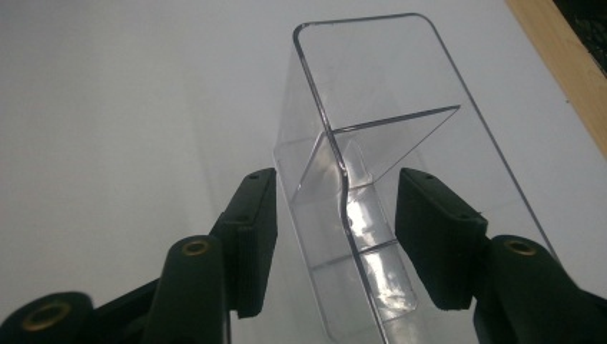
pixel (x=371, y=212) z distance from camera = 20.6 cm
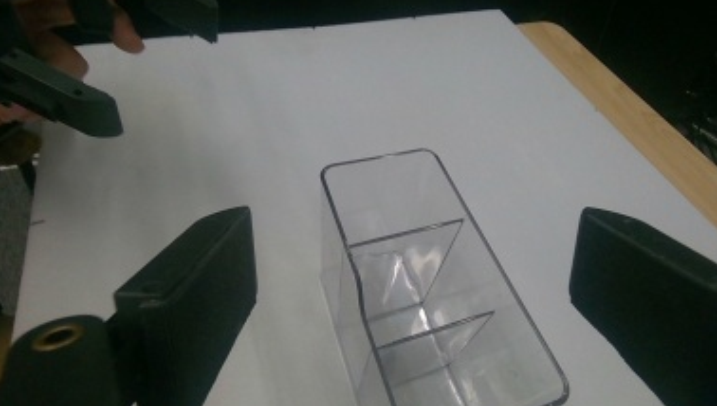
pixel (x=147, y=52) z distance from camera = 39.7 cm
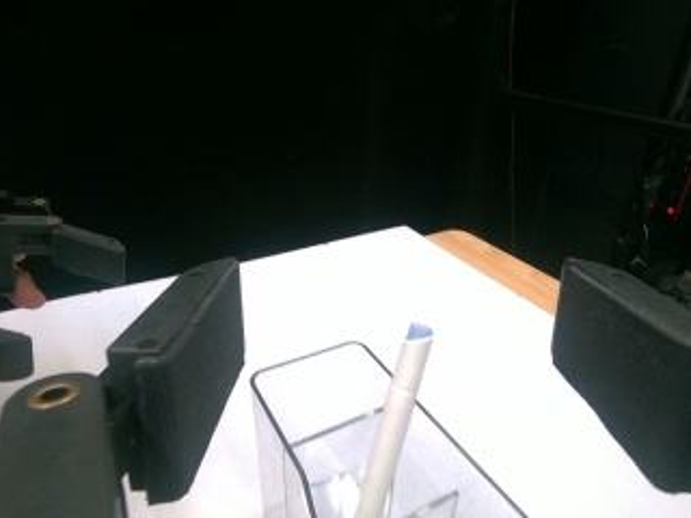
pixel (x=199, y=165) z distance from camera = 103.9 cm
